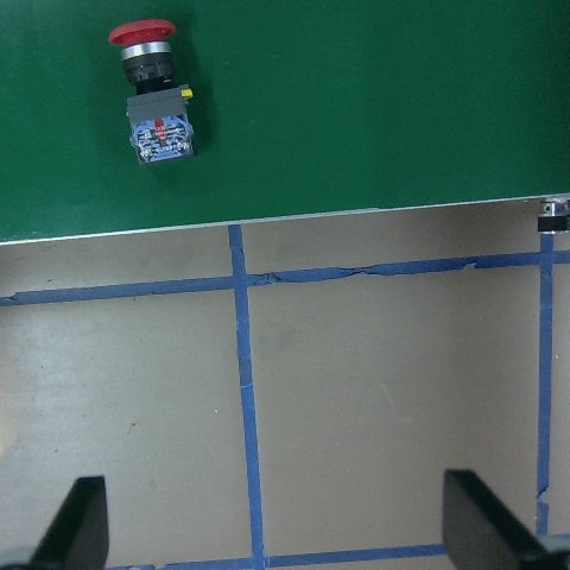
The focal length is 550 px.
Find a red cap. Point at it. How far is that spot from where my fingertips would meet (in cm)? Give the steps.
Where the fingertips would meet: pixel (271, 483), depth ~ 16.0 cm
Red cap: pixel (128, 35), depth ~ 31.1 cm
Forward = object depth - fingertip depth = 31.1 - 16.0 = 15.1 cm
Right of the fingertips ~ -6.9 cm
Down from the fingertips ~ -19.9 cm
Total distance = sqrt(forward**2 + right**2 + down**2) = sqrt(15.1**2 + (-6.9)**2 + (-19.9)**2) = 25.9 cm
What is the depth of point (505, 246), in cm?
42.3
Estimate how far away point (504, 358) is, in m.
0.44
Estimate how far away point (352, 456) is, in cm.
44.9
